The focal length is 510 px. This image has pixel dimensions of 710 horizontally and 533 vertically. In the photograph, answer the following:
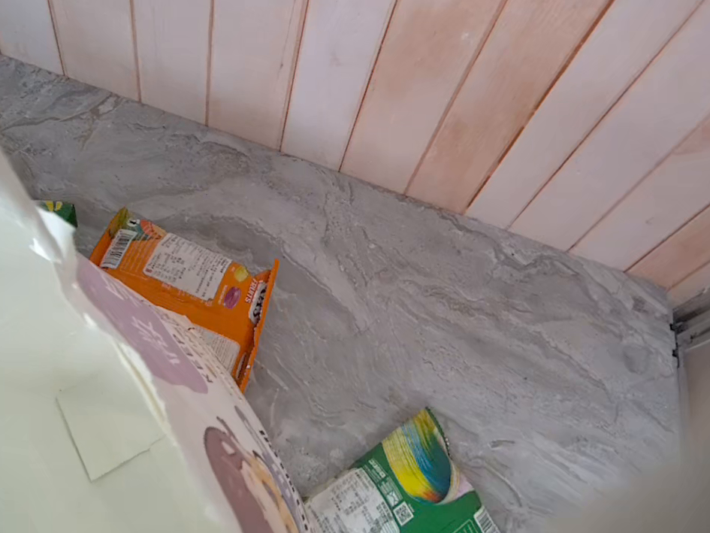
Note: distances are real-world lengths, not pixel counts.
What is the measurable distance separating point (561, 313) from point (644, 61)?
0.718 ft

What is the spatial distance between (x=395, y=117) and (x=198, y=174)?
0.194 m

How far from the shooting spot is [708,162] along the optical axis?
0.454 m

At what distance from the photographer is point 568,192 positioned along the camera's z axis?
0.503 meters

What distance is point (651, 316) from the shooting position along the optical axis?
55.4 cm

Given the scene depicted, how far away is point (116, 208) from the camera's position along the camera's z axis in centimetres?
45.4

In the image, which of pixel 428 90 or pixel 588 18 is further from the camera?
pixel 428 90

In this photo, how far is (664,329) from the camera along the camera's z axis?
0.553 meters

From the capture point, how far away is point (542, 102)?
445 mm

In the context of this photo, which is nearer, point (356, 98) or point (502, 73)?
point (502, 73)

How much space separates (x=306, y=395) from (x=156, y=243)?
170mm

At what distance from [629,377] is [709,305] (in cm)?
12.0

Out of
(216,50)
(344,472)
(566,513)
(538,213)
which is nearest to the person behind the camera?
(344,472)

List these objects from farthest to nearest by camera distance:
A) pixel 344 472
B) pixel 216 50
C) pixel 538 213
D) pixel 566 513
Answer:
pixel 538 213
pixel 216 50
pixel 566 513
pixel 344 472

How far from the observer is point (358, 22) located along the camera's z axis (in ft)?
1.401

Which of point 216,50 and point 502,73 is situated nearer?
point 502,73

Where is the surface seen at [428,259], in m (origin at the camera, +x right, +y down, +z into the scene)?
(0.070, -0.004, 0.516)

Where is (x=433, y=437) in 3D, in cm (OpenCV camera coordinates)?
(6.1, 13.1, 40.2)

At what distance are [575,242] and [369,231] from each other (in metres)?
0.214

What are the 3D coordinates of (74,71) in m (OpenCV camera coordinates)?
(-0.287, -0.182, 0.514)

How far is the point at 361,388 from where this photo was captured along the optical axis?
430 millimetres

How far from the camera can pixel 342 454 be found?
15.68 inches

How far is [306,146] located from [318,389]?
234 millimetres
